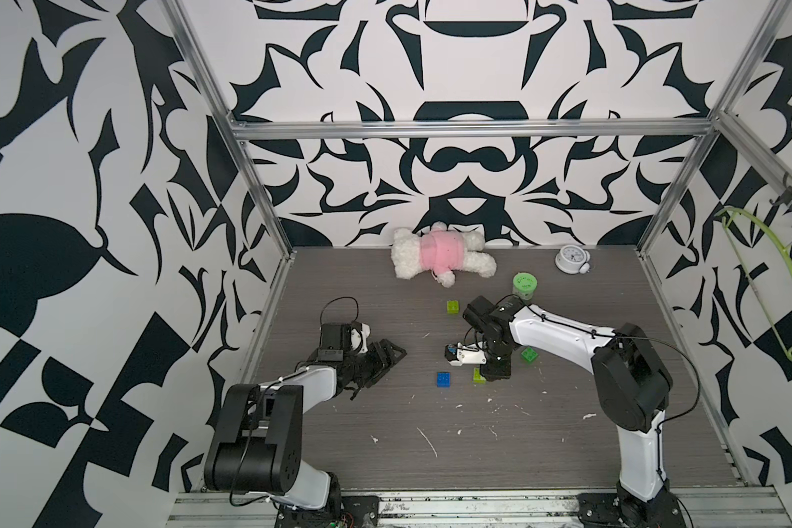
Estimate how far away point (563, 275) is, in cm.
115.8
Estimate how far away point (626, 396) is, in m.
0.511
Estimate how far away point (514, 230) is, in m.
1.234
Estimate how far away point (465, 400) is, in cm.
91.0
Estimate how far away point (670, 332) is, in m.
1.062
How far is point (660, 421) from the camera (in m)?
0.555
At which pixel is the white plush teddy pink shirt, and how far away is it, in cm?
(442, 252), 109.6 cm
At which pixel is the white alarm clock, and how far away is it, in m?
(570, 258), 1.159 m
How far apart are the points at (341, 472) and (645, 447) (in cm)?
60.9
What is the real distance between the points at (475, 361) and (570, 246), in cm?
55.6
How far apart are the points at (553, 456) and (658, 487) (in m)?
0.235
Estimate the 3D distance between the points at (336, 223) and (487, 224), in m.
0.482
